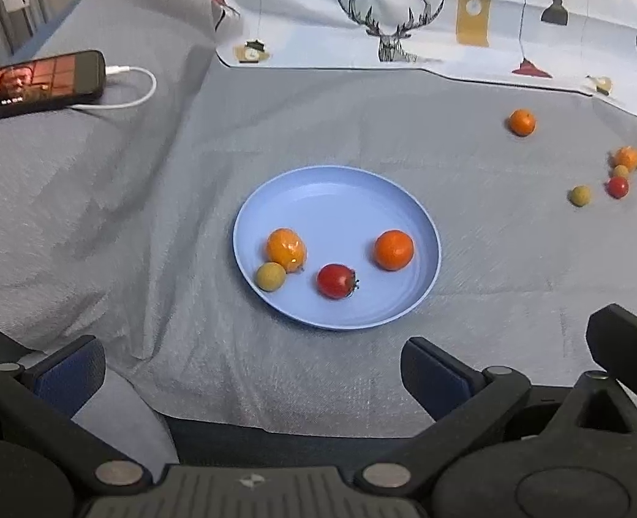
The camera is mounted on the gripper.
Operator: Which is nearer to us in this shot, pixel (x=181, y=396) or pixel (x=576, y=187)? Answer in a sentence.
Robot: Between pixel (x=181, y=396) and pixel (x=576, y=187), the one that comes first in depth is pixel (x=181, y=396).
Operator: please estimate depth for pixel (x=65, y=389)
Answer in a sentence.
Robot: Pixel (x=65, y=389) lies at roughly 0.104 m from the camera.
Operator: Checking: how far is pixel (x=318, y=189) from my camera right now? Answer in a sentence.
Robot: From the lens, pixel (x=318, y=189) is about 0.473 m away.
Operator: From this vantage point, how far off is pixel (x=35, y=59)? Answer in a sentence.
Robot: The camera's distance to pixel (x=35, y=59) comes out to 0.332 m.
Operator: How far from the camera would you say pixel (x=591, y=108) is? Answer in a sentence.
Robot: In camera coordinates, pixel (x=591, y=108) has a depth of 0.626 m.
